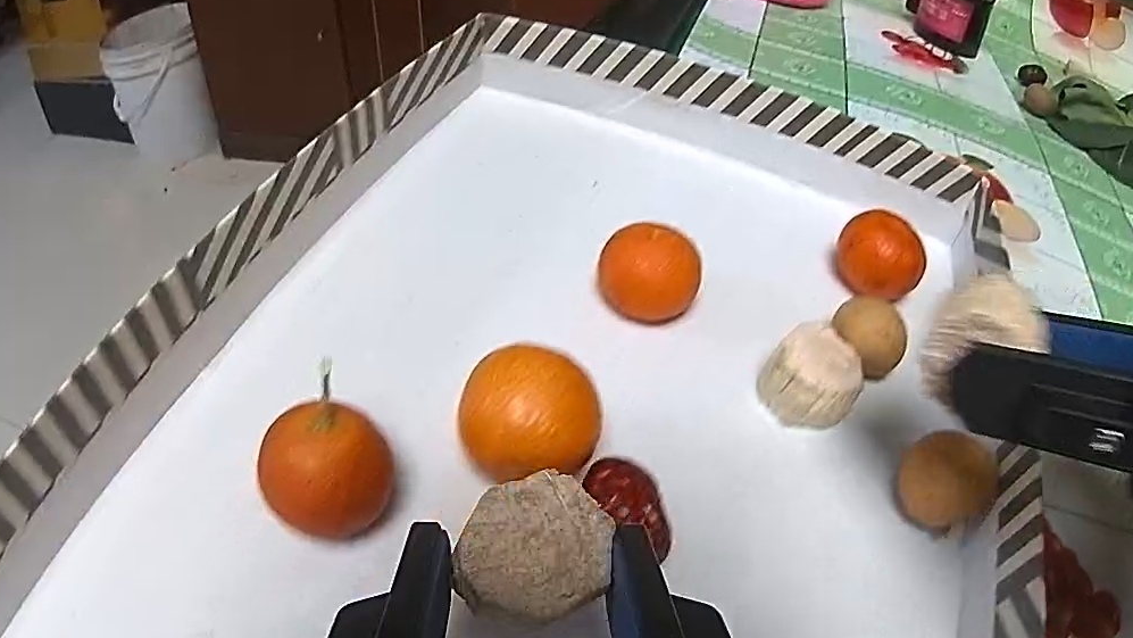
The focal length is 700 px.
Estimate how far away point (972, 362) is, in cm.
11.9
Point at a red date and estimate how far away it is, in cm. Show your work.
Pixel: (625, 491)
Endpoints: (595, 460), (671, 536)
Size in the image = sqrt((671 - 595)**2 + (536 - 460)**2) = 107 px
Real size ~ 2.5 cm
Distance = focal length * real size / size in the image = 700 * 2.5 / 107 = 16.4 cm
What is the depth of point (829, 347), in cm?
18.7
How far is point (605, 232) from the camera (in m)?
0.237
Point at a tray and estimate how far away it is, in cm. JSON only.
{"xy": [102, 375], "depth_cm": 14.7}
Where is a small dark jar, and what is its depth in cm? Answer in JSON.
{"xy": [949, 11], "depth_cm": 39.9}
